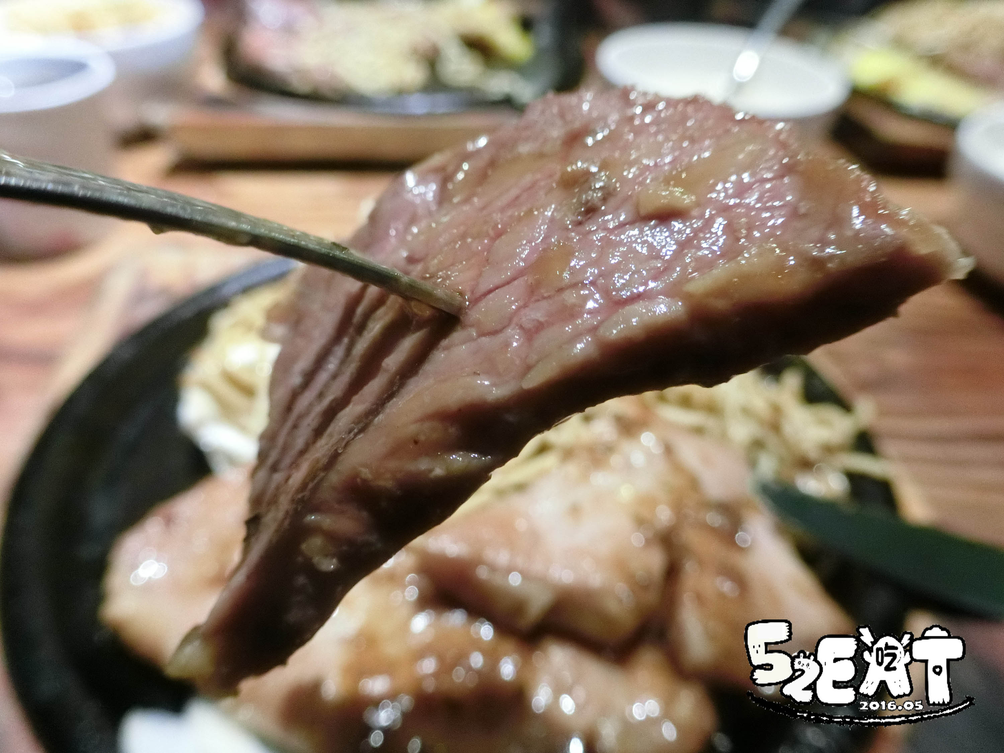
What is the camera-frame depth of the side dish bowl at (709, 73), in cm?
36.4
